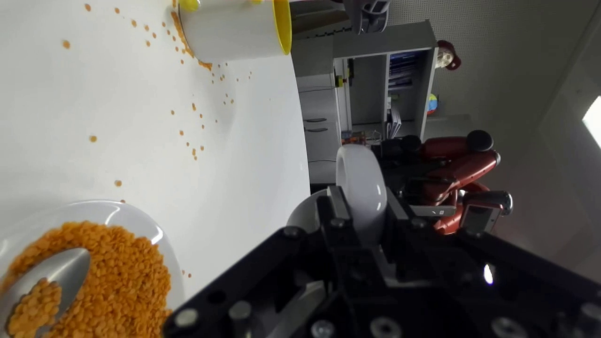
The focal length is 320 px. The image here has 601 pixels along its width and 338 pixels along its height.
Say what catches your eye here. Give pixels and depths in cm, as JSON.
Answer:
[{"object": "white handle", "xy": [363, 182], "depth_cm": 14.8}, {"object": "metal spoon", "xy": [73, 270], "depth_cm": 17.1}, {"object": "plate", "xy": [134, 223], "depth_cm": 21.9}]

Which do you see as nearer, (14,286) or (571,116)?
(14,286)

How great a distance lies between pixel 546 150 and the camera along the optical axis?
8.750ft

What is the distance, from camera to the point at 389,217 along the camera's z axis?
13.8 cm

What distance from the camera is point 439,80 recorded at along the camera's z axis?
2.753m

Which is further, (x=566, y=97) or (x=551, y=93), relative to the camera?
(x=551, y=93)

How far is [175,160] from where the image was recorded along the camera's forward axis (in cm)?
29.2

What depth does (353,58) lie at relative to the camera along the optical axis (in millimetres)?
2327

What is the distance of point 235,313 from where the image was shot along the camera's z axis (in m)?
0.082

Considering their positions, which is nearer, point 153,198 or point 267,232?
point 153,198

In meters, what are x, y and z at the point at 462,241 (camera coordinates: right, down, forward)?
(0.059, 0.026, 0.114)

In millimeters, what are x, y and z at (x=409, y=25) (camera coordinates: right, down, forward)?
(823, -1039, 2333)

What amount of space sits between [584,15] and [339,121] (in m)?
1.869

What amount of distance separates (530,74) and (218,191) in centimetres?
310.3

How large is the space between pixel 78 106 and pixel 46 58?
0.030 metres

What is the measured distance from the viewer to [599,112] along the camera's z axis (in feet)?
6.364

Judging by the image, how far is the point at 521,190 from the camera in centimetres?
309.5

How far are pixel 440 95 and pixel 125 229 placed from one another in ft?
10.048
